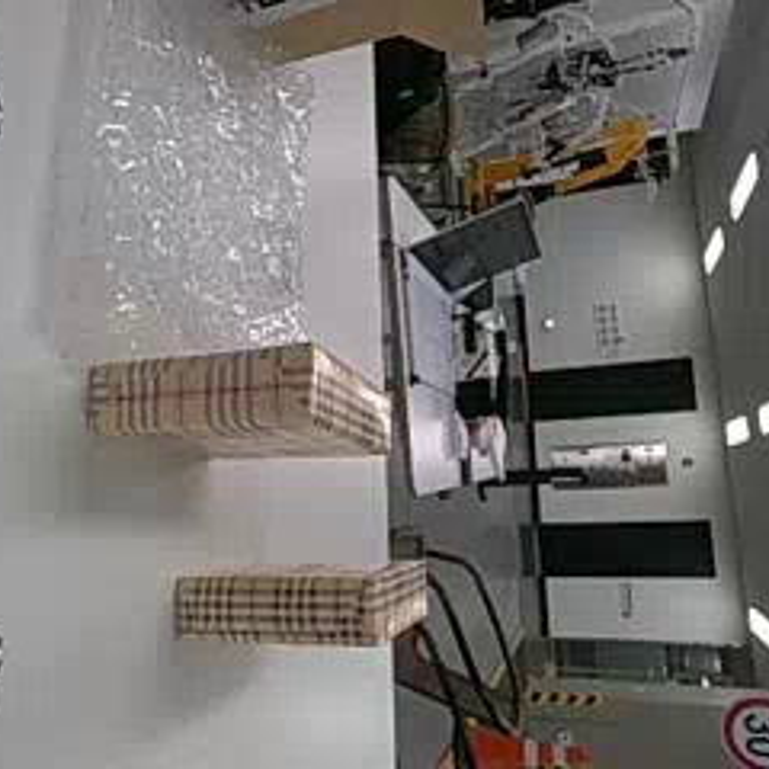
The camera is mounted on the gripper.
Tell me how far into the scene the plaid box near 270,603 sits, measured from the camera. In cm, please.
32.1 centimeters

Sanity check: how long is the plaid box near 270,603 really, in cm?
12.9 centimeters

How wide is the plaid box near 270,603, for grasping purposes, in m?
0.034 meters

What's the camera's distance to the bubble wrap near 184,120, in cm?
36.4 centimeters

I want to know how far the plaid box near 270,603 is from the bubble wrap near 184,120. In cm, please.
24.9 centimeters

